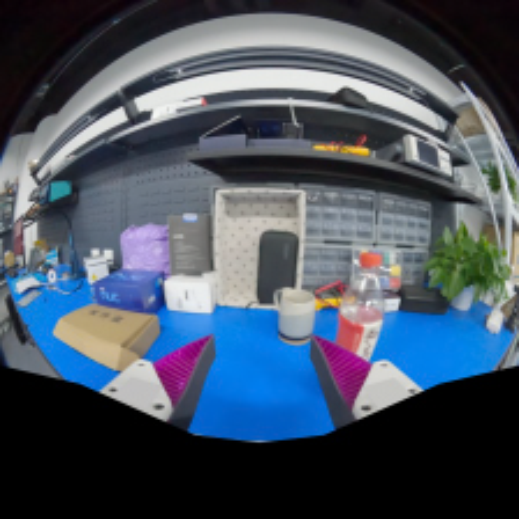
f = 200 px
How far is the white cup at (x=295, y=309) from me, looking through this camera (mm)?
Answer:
Maybe 398mm.
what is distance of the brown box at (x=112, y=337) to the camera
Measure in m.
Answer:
Roughly 0.278m.
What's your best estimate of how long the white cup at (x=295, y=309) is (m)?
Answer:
Roughly 0.122m.
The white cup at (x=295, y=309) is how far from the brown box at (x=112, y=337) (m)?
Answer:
About 0.370m apart.
